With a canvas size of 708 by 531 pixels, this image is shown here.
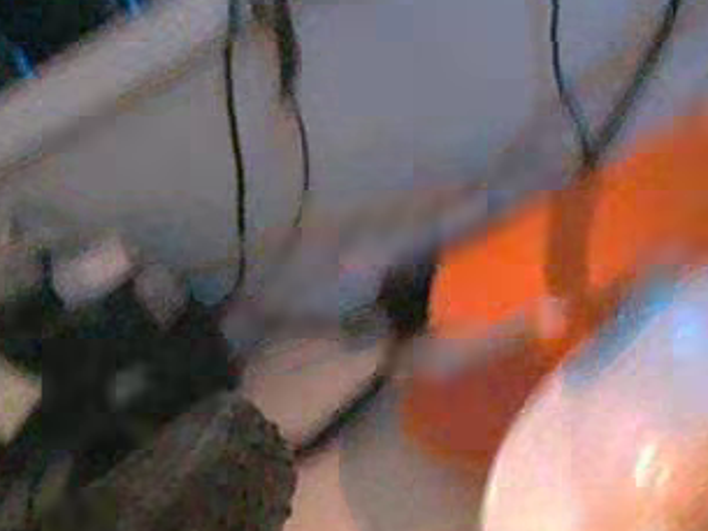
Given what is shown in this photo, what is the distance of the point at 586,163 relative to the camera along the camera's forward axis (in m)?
0.562

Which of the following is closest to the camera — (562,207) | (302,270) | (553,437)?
(553,437)

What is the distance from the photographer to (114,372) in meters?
0.617

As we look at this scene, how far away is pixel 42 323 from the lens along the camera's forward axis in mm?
629

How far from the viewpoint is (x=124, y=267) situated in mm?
640

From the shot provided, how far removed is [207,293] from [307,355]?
93mm

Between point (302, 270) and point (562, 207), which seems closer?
point (562, 207)

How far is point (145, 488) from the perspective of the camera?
8.0cm

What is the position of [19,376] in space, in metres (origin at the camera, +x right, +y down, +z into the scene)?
(-0.204, 0.071, 0.611)

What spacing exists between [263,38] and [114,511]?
0.540 meters

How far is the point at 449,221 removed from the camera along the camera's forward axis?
60.1cm

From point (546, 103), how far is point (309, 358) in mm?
225

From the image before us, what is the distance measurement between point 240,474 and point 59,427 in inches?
21.88

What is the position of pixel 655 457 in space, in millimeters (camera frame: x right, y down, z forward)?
(87, 56, 260)

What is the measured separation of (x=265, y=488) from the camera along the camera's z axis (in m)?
0.098

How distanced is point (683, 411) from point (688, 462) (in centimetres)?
2.1

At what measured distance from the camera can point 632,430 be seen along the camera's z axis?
0.270 meters

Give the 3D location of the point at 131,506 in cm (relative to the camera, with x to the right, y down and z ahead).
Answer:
(-1.8, 2.0, 7.7)

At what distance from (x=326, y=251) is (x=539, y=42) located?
199 millimetres

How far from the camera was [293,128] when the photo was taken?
61.4cm

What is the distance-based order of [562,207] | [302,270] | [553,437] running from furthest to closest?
[302,270]
[562,207]
[553,437]
